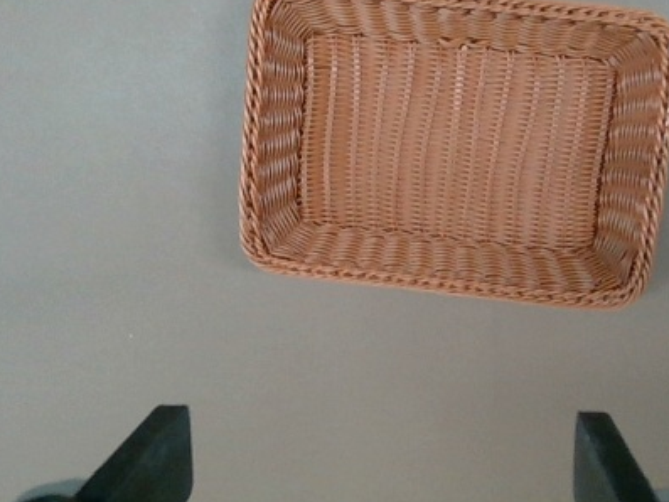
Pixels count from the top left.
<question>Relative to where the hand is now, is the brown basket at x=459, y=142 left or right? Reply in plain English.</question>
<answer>It's right for the brown basket.</answer>
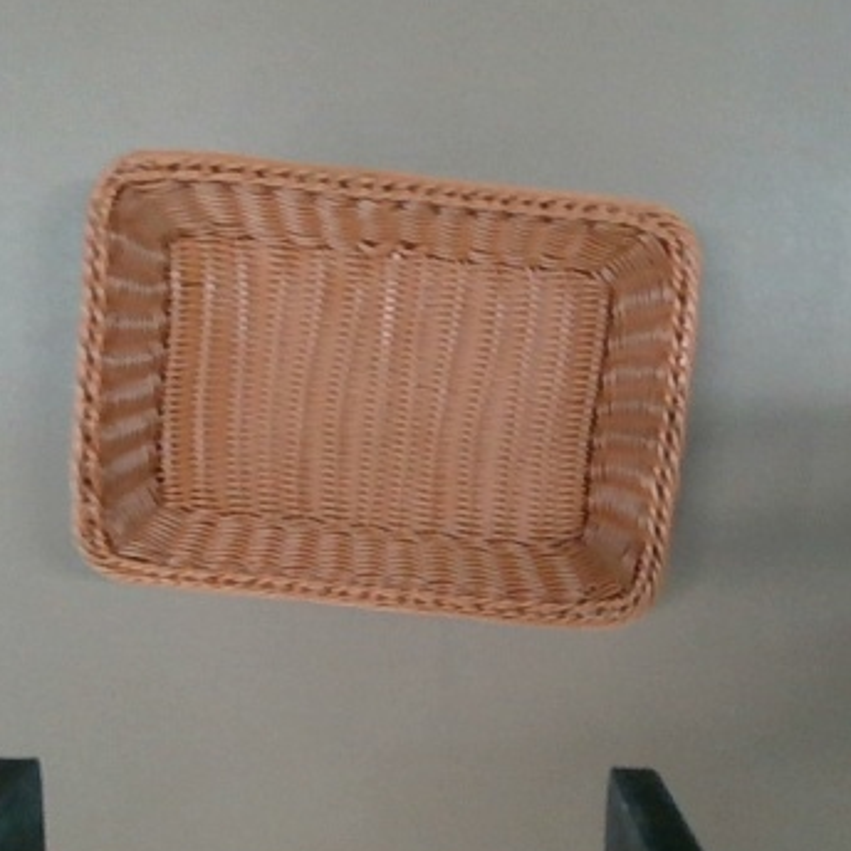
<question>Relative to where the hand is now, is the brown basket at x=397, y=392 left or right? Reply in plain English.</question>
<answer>It's right for the brown basket.</answer>
